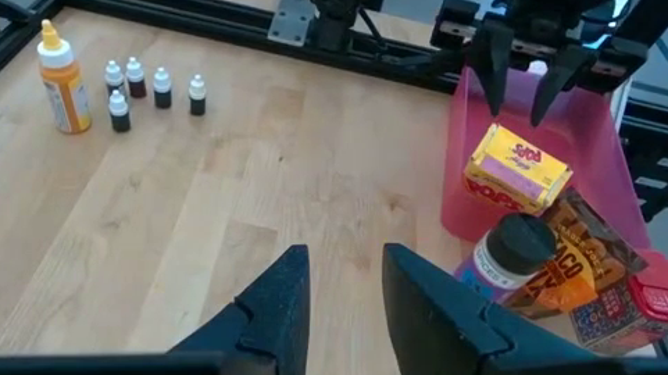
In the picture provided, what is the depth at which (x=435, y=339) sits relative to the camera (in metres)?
0.076

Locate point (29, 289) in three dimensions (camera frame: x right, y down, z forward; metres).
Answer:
(-0.242, 0.081, 0.340)

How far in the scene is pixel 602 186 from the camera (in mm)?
547

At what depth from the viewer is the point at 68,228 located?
14.97 inches

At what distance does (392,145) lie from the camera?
1.786 feet

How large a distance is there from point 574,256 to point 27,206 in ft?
1.546

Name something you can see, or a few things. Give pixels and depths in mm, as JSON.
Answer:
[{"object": "brown snack bag", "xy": [579, 257], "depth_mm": 374}, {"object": "box", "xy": [520, 168], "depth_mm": 391}]

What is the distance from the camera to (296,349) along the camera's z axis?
76 mm

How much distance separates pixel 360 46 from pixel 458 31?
0.701 ft

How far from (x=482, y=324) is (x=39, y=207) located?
428mm

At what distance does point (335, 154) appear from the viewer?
0.513 metres

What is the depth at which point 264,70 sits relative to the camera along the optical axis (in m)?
0.581

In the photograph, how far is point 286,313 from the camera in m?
0.070

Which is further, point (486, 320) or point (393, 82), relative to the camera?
point (393, 82)

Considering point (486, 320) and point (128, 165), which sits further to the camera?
point (128, 165)

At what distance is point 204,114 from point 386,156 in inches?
8.50

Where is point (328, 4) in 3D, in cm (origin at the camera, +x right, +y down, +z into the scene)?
(-0.8, -23.3, 57.0)
